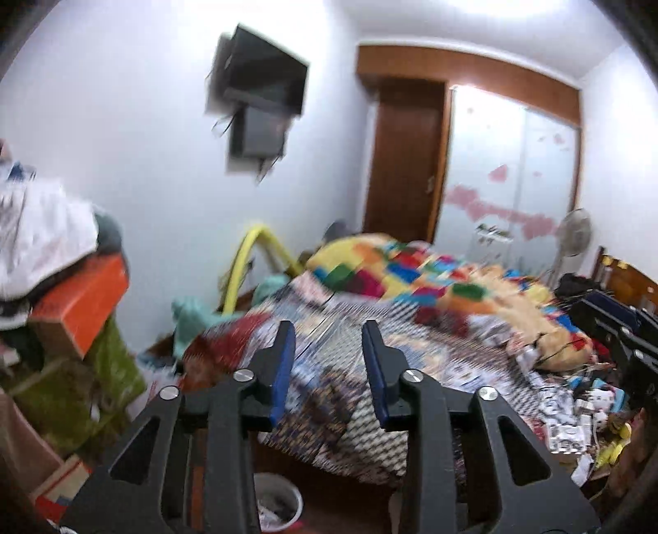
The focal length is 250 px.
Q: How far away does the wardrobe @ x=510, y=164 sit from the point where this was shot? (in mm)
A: About 1833 millimetres.
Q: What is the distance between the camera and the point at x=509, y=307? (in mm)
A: About 835 millimetres.
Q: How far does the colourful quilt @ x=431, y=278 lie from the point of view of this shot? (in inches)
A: About 42.9 inches.
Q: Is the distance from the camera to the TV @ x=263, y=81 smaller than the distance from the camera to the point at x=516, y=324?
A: No.
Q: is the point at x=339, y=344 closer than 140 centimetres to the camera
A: Yes.
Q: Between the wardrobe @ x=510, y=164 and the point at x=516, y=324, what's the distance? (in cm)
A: About 192.4 centimetres.
